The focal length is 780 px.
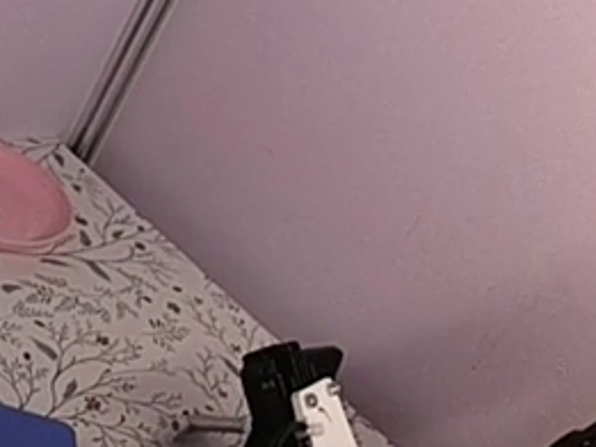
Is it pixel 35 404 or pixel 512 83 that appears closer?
pixel 35 404

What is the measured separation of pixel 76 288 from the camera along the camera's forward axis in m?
0.741

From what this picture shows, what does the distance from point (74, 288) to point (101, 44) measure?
1.175ft

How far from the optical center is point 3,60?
821 mm

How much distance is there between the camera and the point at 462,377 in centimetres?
84.1

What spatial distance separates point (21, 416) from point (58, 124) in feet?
1.714

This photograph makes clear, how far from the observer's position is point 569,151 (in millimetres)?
769

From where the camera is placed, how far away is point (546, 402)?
0.802m

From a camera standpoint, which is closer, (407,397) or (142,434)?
(142,434)

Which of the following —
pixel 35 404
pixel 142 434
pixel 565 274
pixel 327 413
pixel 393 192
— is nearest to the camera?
pixel 327 413

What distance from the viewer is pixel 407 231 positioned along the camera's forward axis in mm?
854

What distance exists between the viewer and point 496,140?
2.625 feet

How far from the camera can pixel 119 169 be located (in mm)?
1019

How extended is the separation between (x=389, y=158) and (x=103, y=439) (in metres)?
0.436

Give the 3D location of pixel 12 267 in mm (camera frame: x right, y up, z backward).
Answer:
(-269, -45, -705)

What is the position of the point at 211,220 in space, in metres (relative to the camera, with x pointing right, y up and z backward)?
(-0.108, 0.004, -0.965)

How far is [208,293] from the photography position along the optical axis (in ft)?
2.903

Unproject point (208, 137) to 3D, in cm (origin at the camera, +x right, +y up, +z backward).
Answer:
(-10.9, 10.5, -95.3)

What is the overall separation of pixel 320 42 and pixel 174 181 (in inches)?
10.35

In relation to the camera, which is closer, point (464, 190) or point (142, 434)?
point (142, 434)

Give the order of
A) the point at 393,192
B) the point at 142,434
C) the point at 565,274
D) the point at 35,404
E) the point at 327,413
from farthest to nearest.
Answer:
the point at 393,192 → the point at 565,274 → the point at 142,434 → the point at 35,404 → the point at 327,413

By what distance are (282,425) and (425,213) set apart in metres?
0.524

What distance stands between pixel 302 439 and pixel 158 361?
40.1 cm
